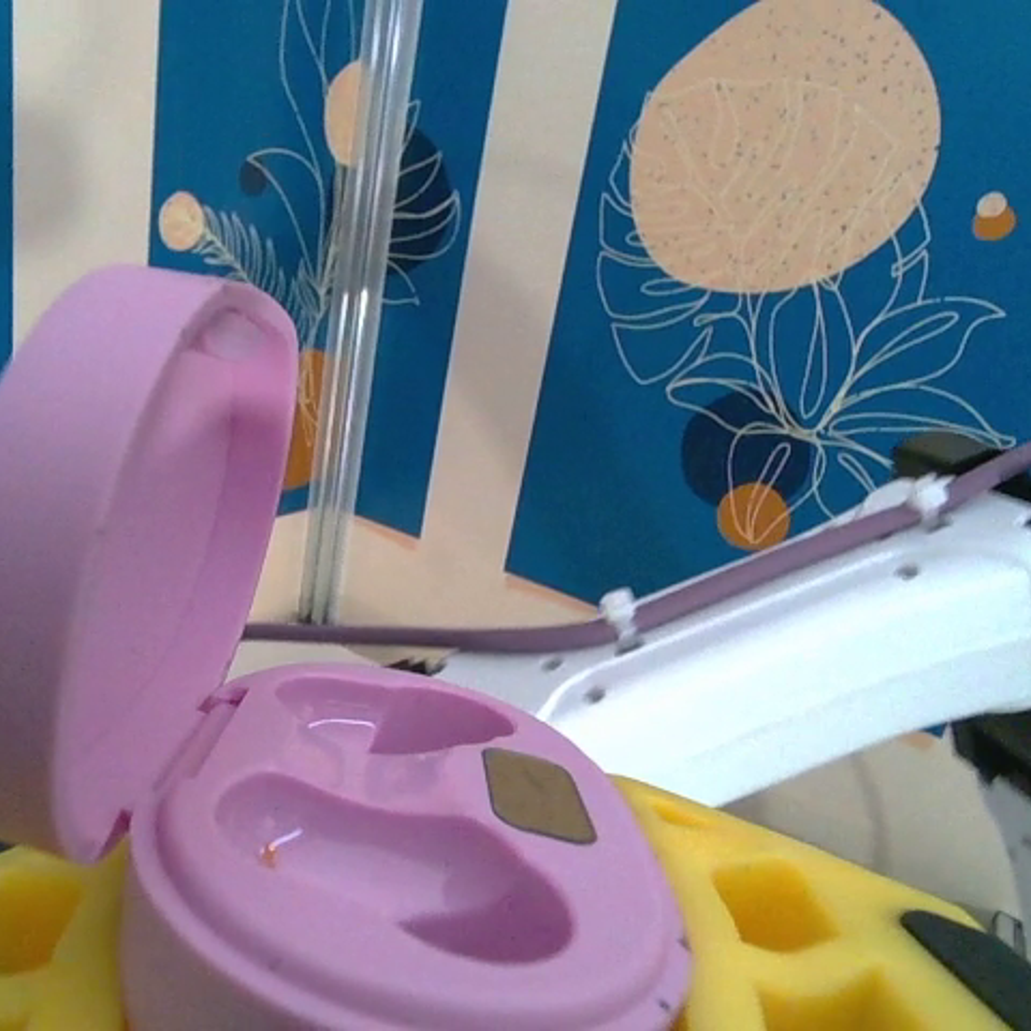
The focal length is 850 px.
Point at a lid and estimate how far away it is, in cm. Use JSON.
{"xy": [149, 581], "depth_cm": 7.8}
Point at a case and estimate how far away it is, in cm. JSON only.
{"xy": [370, 847], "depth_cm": 6.5}
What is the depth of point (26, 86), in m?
0.60
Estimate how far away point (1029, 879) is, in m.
0.31
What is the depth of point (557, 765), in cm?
7.8
